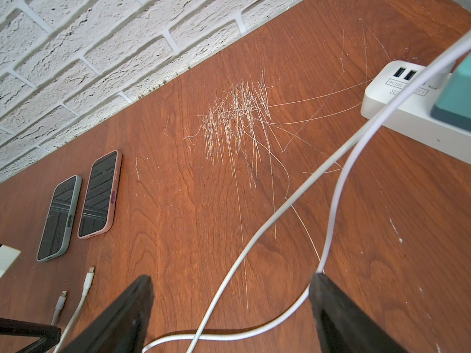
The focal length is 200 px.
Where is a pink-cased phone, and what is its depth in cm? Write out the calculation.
Location: (99, 196)
Edge pixels: (93, 236), (107, 154)
Size in the image = sqrt((107 - 93)^2 + (236 - 154)^2) = 83 px
Real size: about 15.8 cm
Distance = focal length * real size / size in the image = 200 * 15.8 / 83 = 38.1 cm
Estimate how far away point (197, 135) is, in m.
0.341
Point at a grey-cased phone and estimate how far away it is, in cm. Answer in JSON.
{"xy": [57, 218], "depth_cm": 39.6}
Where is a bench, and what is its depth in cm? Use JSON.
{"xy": [174, 233], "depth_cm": 27.7}
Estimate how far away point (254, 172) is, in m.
0.265
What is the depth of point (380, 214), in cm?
18.8
